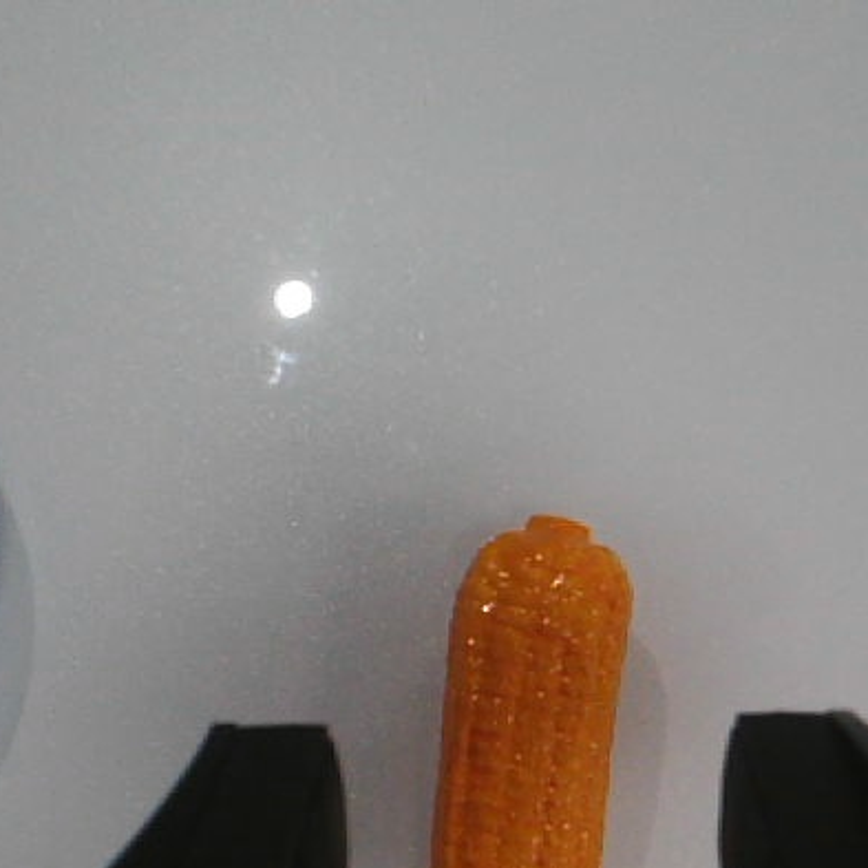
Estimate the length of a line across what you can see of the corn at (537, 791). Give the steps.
Actual size: about 4.1 cm
Opposite edges: (437, 780), (608, 799)
Size in the image = sqrt((608 - 437)^2 + (799 - 780)^2) = 172 px
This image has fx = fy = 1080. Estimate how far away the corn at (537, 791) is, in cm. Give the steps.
Distance = focal length * actual size / size in the image = 1080 * 4.1 / 172 = 25.7 cm
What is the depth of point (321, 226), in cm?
34.4
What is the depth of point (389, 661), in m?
0.303
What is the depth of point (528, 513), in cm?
31.4
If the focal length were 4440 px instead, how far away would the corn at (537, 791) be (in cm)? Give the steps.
Distance = focal length * actual size / size in the image = 4440 * 4.1 / 172 = 105.8 cm
